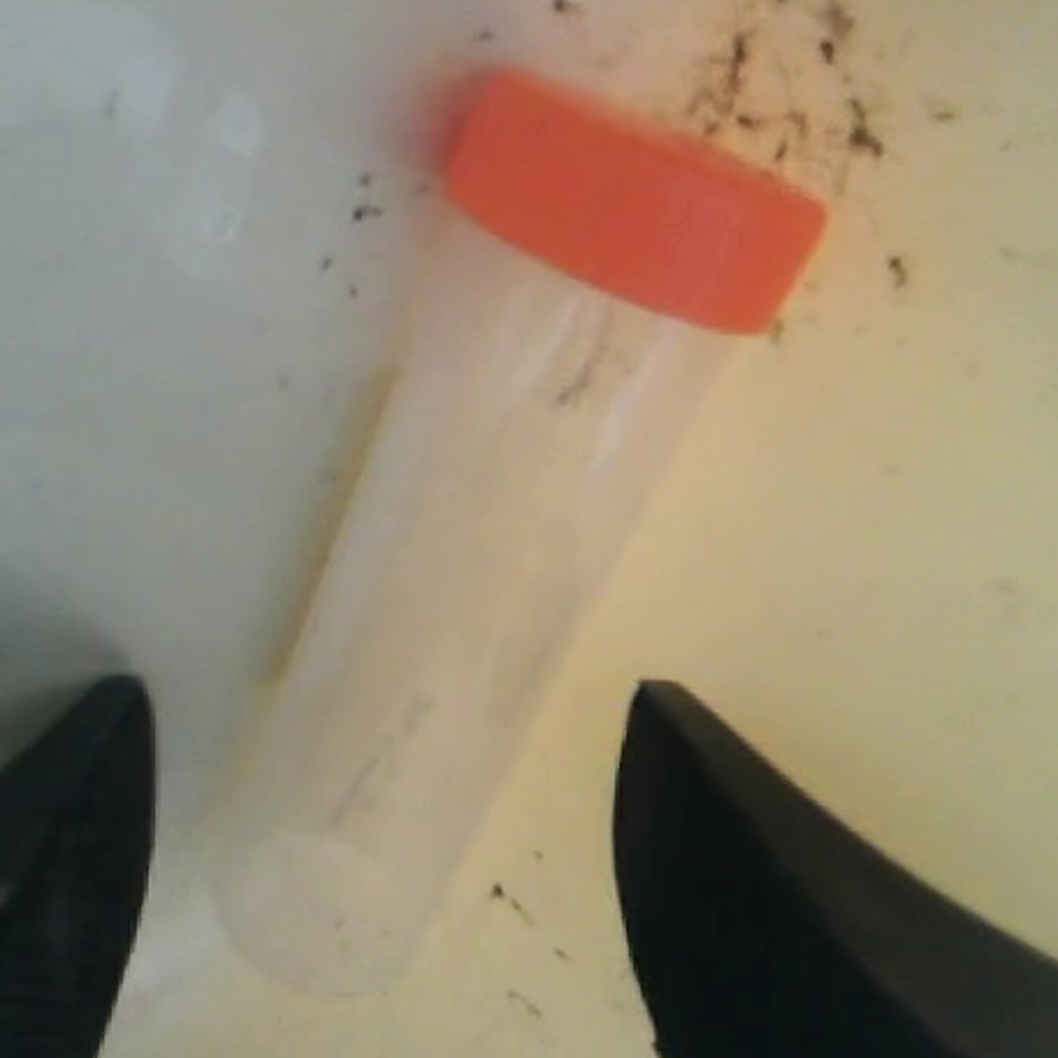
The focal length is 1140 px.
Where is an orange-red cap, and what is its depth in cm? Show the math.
Position in the image: (620, 200)
Edges: (458, 139), (799, 274)
Size in pixels = sqrt((799 - 458)**2 + (274 - 139)**2) = 367 px
True size ~ 3.4 cm
Distance from the camera = focal length * true size / size in pixels = 1140 * 3.4 / 367 = 10.6 cm
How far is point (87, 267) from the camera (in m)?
0.096
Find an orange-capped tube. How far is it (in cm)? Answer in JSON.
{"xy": [553, 379], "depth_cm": 12.8}
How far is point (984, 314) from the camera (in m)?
0.103
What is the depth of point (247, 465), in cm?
11.5
